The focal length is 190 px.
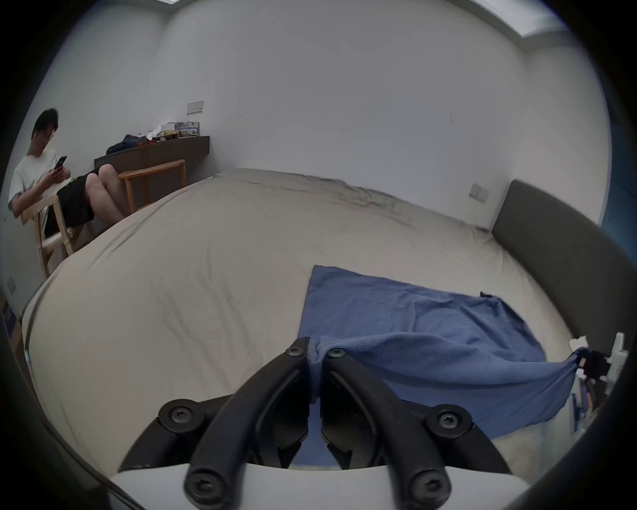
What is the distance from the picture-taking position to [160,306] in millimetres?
239

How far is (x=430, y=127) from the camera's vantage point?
2.808 ft

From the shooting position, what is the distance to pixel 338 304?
32.2cm

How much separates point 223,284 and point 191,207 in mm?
440

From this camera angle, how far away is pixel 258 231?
0.49 m

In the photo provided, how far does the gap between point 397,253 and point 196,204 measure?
0.71 metres

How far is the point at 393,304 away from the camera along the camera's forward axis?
33.7 cm

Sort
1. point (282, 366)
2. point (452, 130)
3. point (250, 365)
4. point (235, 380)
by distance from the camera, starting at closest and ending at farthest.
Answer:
point (282, 366) → point (235, 380) → point (250, 365) → point (452, 130)

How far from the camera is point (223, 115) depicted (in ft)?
3.22

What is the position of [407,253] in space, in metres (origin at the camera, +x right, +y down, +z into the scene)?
(0.266, -0.006, 0.525)

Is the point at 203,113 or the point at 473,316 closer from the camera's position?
the point at 473,316

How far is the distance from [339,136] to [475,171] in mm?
965

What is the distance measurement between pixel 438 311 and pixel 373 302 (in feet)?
0.49

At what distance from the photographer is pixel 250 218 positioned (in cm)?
54.4

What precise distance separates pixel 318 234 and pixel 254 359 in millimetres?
380

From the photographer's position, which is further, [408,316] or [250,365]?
[408,316]

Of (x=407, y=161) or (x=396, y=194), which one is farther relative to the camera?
(x=396, y=194)

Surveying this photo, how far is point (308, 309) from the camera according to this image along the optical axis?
0.30 metres

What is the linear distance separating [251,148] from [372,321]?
4.252ft

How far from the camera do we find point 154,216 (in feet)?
1.54

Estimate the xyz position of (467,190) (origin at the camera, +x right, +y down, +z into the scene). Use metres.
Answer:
(1.041, -0.456, 1.001)

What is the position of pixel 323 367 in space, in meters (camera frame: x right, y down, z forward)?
(0.002, 0.052, 0.079)

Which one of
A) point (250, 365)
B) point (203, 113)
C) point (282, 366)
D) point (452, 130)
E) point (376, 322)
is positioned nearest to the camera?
point (282, 366)
